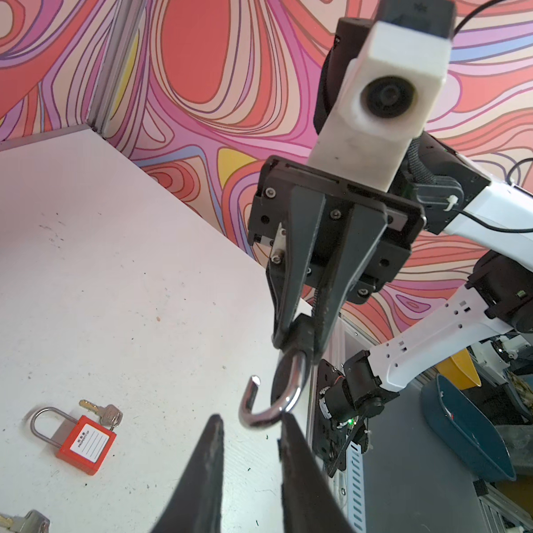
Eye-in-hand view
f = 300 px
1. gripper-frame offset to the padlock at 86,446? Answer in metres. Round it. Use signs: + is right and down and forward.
[-0.18, 0.22, 0.15]
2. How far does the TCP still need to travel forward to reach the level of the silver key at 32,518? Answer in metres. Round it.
0.09
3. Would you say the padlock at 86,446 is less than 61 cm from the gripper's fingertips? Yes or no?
yes
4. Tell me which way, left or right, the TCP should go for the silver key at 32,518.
left
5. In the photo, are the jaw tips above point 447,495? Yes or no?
yes
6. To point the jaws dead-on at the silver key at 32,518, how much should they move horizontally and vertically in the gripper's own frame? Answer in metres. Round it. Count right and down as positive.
[-0.21, 0.24]
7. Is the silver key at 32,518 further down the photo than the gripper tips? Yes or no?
yes
